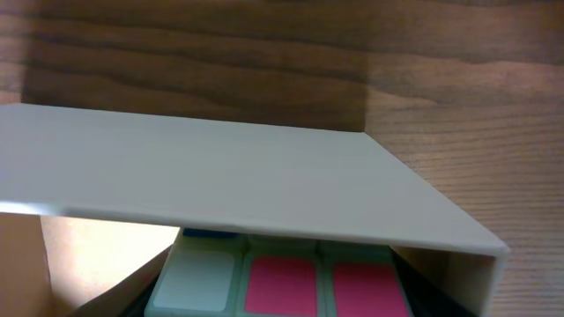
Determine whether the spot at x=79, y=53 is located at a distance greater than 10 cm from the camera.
Yes.
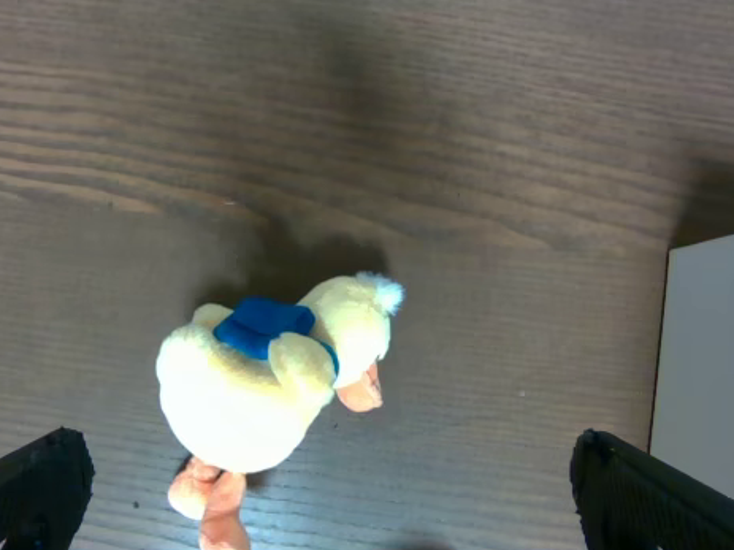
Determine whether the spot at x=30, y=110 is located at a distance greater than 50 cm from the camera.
No.
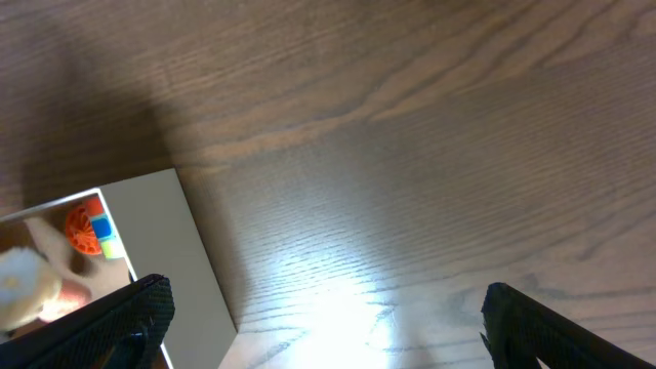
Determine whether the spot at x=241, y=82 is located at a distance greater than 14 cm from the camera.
Yes.
